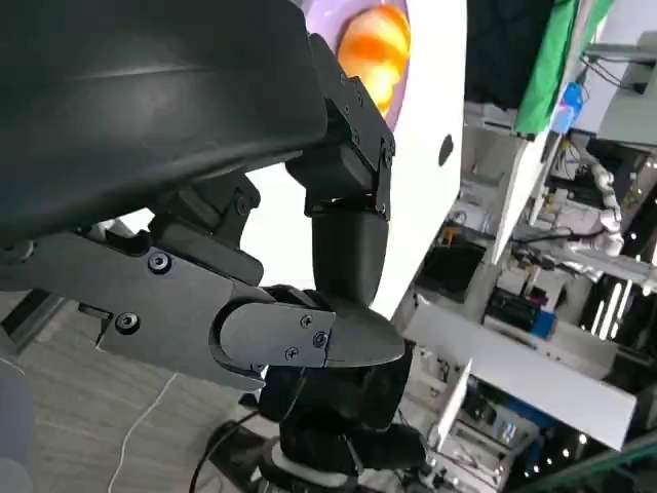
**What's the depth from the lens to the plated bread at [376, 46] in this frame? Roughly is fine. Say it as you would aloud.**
Thirty-three centimetres.

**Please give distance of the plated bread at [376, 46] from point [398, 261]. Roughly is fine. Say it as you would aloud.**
Forty-four centimetres.

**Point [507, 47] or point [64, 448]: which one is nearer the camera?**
Point [507, 47].

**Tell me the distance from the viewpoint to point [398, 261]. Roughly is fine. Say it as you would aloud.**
Seventy-two centimetres.

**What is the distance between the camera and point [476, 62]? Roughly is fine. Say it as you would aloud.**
Ninety-six centimetres.

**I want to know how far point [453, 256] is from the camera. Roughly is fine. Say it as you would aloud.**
Two hundred seventy-three centimetres.

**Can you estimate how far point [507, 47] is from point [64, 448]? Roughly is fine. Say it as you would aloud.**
One hundred fifty centimetres.

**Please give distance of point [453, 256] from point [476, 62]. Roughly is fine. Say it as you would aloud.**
One hundred eighty-nine centimetres.

